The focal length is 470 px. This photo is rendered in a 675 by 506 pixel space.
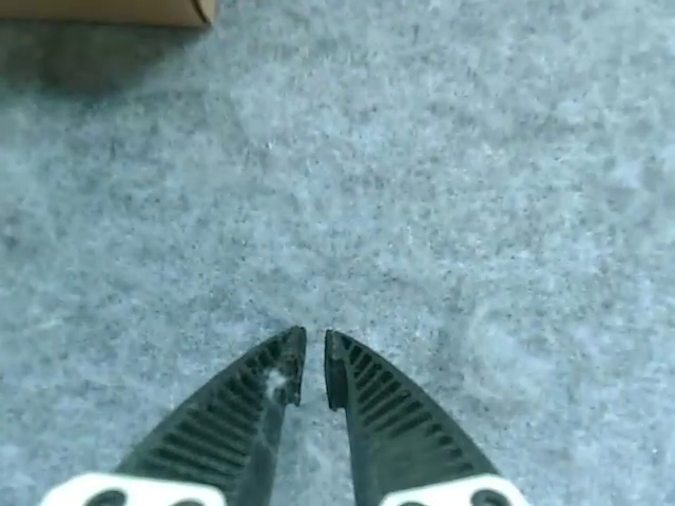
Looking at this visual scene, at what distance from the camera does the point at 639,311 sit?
5.38 inches

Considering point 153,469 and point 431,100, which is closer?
point 153,469

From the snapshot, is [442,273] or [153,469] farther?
[442,273]

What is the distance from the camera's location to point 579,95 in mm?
146

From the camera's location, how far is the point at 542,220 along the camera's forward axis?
0.461 ft

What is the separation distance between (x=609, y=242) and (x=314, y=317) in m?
0.088

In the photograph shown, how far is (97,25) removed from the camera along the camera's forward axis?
15.0 cm

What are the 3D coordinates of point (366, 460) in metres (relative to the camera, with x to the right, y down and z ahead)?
(0.003, 0.037, 0.084)

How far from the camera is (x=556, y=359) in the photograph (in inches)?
5.31

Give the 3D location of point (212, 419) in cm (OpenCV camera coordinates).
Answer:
(-2.7, 3.2, 9.2)

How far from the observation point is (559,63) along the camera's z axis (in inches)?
5.80

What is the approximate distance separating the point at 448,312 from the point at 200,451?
78 millimetres

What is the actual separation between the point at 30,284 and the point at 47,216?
0.020 m

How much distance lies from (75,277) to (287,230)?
0.063 meters

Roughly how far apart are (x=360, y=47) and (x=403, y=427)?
0.113 meters

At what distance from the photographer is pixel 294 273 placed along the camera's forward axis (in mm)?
139

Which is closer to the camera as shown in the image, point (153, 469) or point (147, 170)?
point (153, 469)

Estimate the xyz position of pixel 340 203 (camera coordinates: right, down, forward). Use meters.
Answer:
(-0.003, -0.015, 0.141)

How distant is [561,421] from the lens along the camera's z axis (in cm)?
13.3

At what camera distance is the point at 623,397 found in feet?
0.438

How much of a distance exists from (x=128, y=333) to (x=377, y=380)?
0.076 metres
